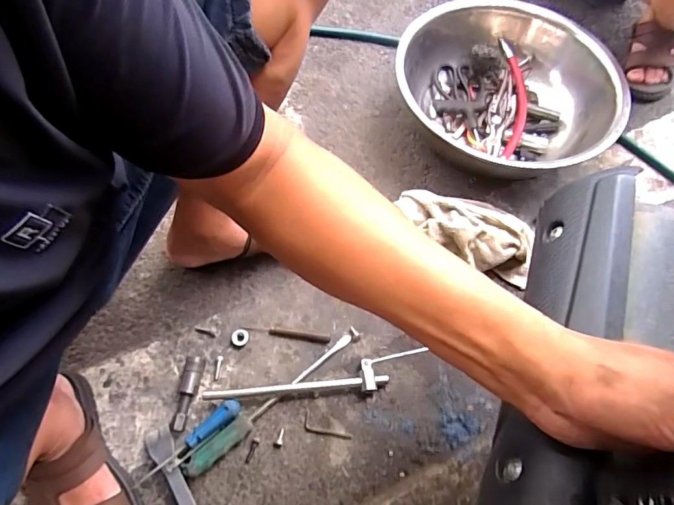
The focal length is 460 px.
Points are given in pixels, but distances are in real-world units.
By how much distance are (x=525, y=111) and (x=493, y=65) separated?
108 mm

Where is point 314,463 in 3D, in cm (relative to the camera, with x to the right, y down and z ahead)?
(-2.9, 27.3, 59.0)

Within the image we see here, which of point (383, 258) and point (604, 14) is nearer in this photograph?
point (383, 258)

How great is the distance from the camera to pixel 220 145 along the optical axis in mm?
252

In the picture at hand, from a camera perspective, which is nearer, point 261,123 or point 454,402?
point 261,123

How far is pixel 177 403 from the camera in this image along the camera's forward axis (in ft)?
1.982

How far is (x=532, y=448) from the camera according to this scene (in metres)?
0.293

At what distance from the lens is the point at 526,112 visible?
839mm

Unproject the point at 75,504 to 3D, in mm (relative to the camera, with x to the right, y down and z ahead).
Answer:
(-288, 277, 502)

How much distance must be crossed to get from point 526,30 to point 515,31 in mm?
21

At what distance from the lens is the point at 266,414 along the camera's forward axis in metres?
0.610

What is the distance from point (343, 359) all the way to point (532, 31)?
2.256 feet

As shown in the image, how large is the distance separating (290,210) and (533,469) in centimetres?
22.5

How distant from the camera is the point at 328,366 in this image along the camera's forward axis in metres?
0.640

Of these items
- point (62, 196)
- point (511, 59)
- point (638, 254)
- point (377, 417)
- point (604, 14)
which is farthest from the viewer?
point (604, 14)

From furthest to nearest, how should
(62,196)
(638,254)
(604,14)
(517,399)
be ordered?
(604,14) > (638,254) > (517,399) > (62,196)

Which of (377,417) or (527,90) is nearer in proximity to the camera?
(377,417)

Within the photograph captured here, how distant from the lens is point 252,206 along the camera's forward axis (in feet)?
1.022

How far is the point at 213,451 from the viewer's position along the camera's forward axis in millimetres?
571

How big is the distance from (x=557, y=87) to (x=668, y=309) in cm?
61.7

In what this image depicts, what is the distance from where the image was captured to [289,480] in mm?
577

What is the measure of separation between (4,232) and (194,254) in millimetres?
442

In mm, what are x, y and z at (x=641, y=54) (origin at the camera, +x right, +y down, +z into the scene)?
(581, -379, 869)
